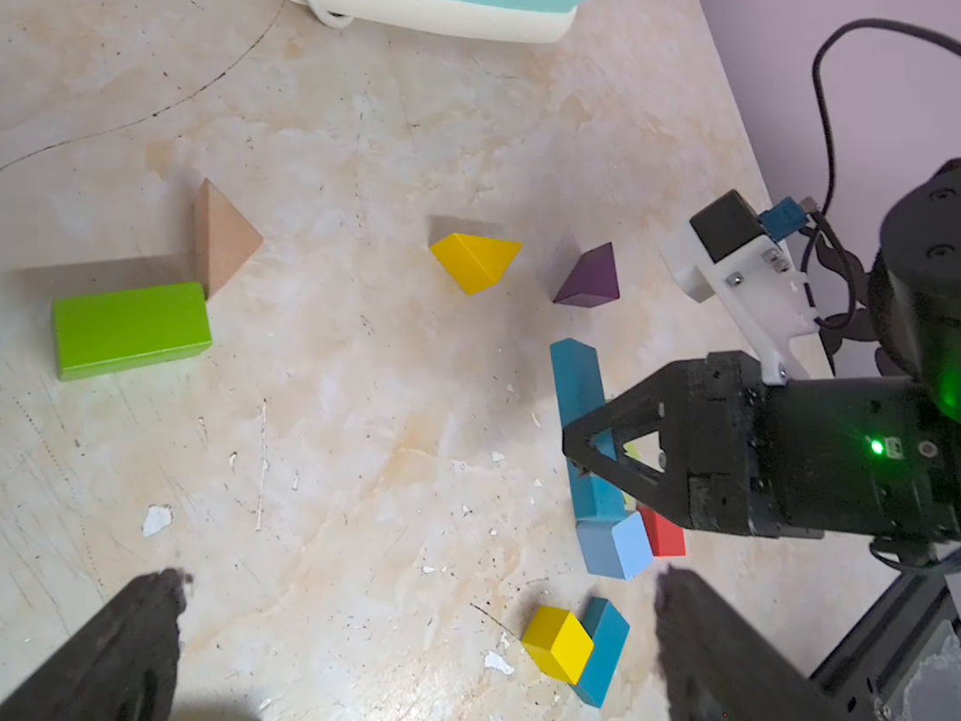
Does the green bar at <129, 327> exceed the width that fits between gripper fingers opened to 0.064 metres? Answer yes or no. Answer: no
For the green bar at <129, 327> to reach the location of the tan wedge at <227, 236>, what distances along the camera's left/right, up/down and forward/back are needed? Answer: right 0.031 metres / up 0.038 metres / forward 0.034 metres
